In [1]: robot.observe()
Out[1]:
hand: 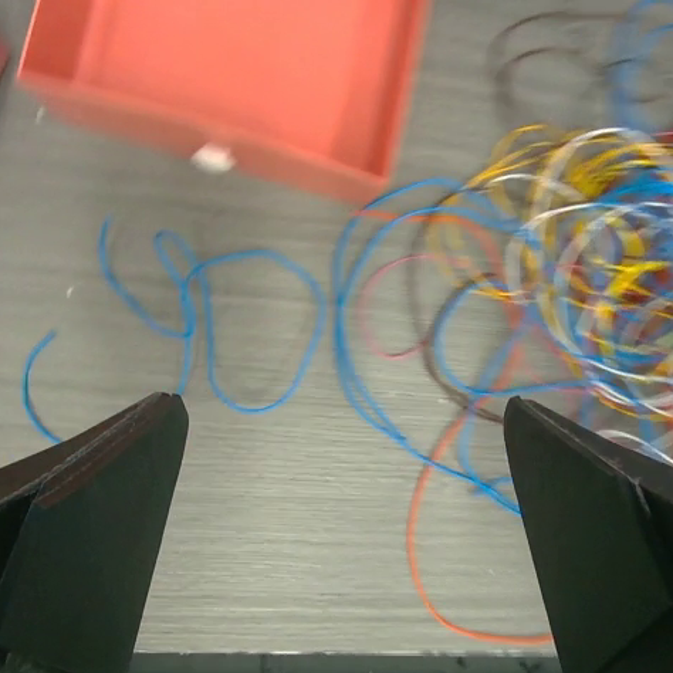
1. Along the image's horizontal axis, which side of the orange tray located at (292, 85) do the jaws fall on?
right
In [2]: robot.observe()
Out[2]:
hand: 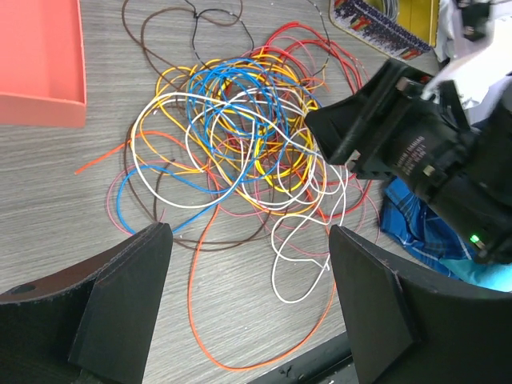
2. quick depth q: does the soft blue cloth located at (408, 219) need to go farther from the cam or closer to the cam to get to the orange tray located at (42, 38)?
closer
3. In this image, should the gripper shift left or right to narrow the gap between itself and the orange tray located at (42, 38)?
left
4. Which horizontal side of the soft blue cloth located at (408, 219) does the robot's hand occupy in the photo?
left
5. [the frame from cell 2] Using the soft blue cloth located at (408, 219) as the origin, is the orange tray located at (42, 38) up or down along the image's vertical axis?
up
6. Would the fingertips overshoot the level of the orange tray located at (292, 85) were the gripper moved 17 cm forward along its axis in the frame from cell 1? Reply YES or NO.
NO
